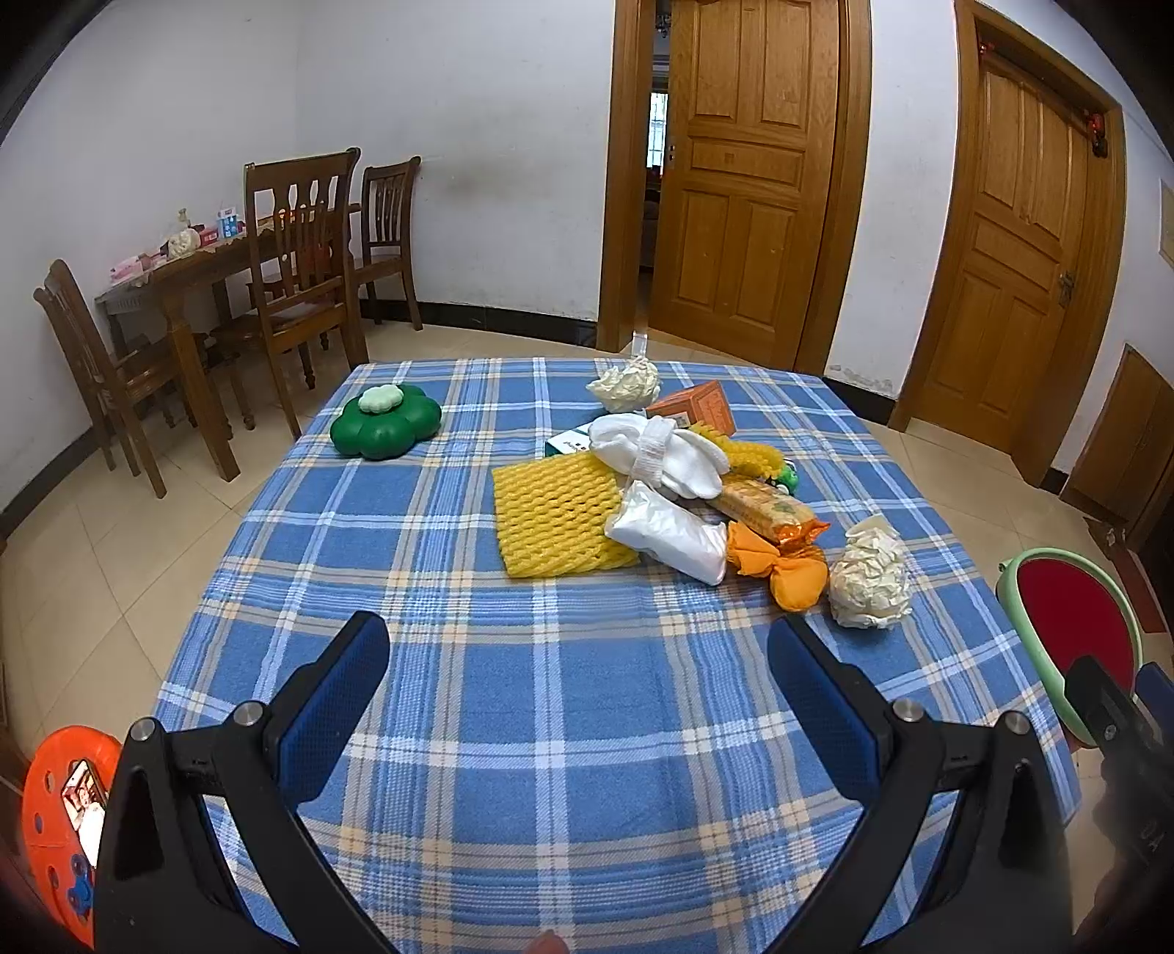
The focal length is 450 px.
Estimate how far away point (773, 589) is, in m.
0.225
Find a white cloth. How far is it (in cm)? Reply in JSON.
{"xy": [662, 455], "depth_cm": 26.8}
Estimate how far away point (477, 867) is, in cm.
12.8
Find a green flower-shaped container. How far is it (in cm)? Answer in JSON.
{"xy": [385, 435], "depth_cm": 32.4}
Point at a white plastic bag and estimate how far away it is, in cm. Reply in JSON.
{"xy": [650, 525], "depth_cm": 23.6}
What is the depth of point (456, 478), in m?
0.319
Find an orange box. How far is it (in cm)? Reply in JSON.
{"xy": [695, 405], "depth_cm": 31.0}
